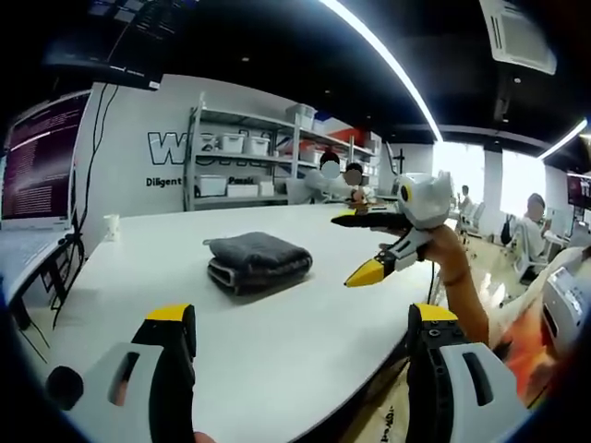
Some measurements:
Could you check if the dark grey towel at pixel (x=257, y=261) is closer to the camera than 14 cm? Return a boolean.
false

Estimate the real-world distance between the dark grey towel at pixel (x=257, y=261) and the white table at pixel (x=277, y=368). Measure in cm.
Best guess: 18.1 cm.

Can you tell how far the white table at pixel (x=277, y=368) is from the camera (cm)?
Looks like 17.6 cm.

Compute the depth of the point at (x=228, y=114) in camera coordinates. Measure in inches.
The point at (x=228, y=114) sits about 83.3 in away.

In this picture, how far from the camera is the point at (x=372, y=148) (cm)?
Roughly 467.0 cm.

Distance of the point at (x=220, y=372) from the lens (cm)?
About 15.6 cm from the camera.

